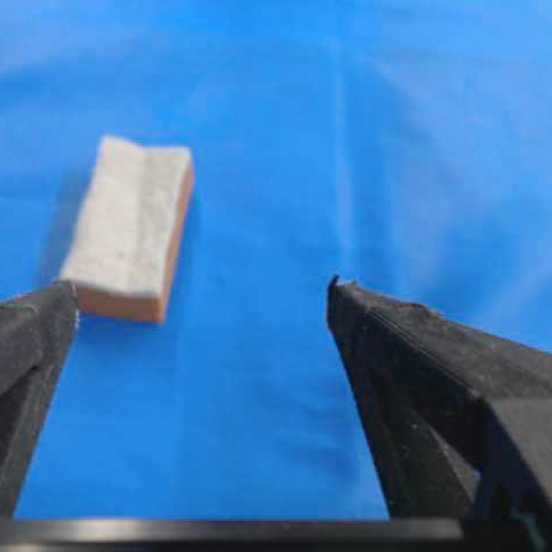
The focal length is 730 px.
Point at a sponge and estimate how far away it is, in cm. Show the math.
Location: (127, 230)
Endpoints: (77, 218), (180, 239)
Size in pixels = sqrt((180 - 77)^2 + (239 - 218)^2) = 105 px
Real size: about 5.7 cm
Distance from the camera = focal length * real size / size in pixels = 730 * 5.7 / 105 = 39.6 cm
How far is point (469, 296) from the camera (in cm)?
40.5
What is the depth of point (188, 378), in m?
0.369
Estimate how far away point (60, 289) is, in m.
0.153
